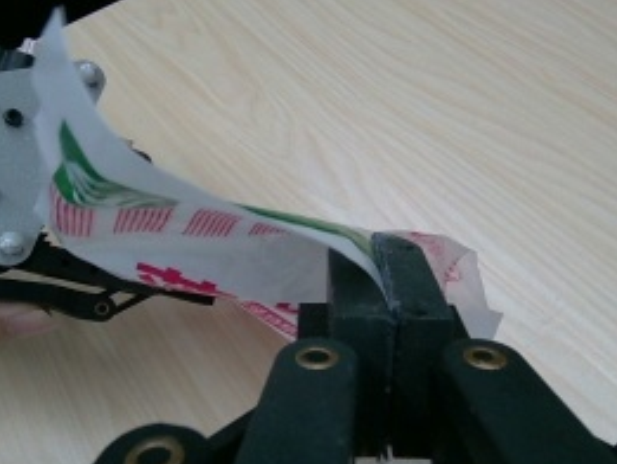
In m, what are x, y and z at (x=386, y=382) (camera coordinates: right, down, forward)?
(0.012, 0.024, 0.080)

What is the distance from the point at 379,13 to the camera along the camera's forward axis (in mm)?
418

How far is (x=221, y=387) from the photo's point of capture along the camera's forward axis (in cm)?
26.5

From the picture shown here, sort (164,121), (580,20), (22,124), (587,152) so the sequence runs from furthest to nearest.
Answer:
(580,20)
(164,121)
(587,152)
(22,124)

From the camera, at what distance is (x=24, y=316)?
0.188 meters

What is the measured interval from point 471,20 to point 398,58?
7.4 cm

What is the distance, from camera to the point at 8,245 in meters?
0.131

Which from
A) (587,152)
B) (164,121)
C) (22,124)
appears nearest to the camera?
(22,124)

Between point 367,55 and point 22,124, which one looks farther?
point 367,55

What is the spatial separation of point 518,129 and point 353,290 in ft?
0.976

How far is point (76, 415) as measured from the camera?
26.3cm

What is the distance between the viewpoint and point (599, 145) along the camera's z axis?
32.9cm

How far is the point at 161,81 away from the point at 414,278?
352 millimetres

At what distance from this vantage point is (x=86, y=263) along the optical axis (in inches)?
7.63

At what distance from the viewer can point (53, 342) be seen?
0.285 meters

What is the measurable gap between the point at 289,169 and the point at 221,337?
12.0 centimetres

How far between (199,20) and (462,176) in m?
0.256

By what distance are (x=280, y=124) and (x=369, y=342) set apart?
0.298m

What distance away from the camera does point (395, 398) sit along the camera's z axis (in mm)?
79

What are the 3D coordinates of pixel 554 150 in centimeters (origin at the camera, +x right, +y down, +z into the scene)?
(16.0, -5.3, 32.9)

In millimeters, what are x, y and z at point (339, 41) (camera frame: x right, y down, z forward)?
(24, -148, 403)

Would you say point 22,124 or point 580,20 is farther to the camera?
point 580,20

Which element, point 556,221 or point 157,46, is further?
point 157,46
